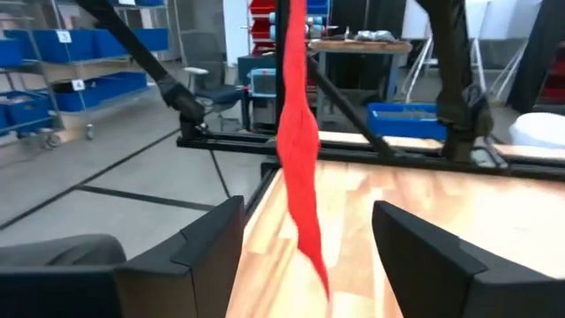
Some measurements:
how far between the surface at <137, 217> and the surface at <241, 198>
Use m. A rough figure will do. About 2.0 meters
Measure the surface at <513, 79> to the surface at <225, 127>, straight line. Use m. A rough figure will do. About 3.9 meters
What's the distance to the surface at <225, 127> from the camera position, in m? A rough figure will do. About 3.0 meters
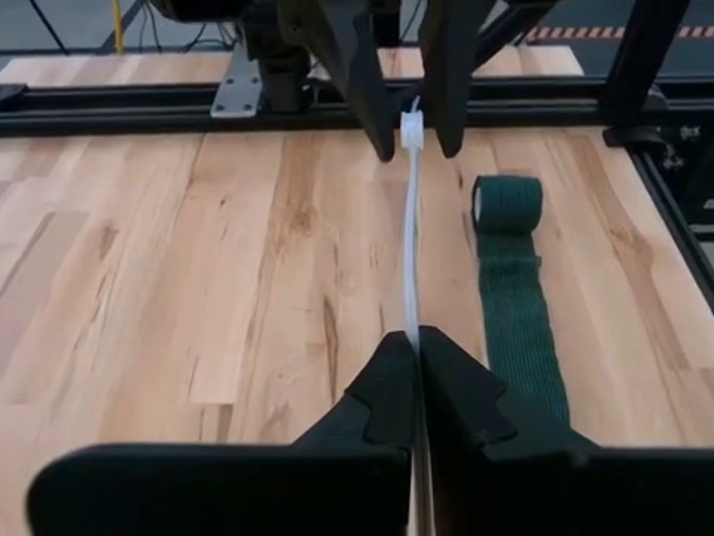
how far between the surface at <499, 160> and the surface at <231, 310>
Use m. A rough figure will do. About 0.3 meters
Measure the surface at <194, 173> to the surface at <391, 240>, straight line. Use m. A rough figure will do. About 0.2 meters
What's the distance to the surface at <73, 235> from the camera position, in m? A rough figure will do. About 0.4 meters
